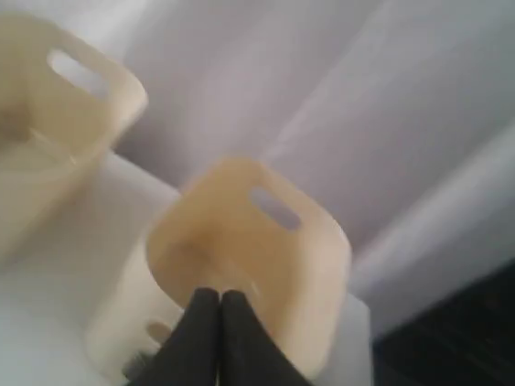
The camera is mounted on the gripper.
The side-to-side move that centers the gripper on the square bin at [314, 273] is 105 mm right.
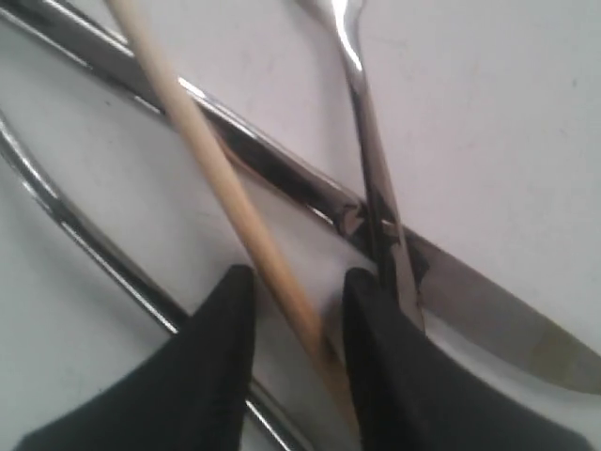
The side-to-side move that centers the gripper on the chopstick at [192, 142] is 26 mm left.
